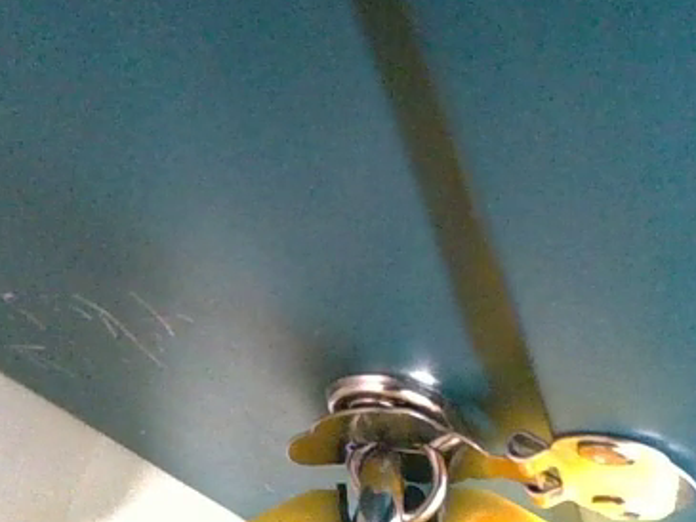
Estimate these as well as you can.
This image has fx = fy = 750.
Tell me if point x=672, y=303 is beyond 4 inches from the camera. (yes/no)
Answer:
no
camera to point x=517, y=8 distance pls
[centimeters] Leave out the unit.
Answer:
4
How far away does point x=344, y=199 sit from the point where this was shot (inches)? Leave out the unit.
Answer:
2
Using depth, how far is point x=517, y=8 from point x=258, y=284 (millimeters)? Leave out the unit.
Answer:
35
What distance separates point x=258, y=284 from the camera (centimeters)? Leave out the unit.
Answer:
7
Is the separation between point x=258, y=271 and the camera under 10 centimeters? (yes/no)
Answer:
yes
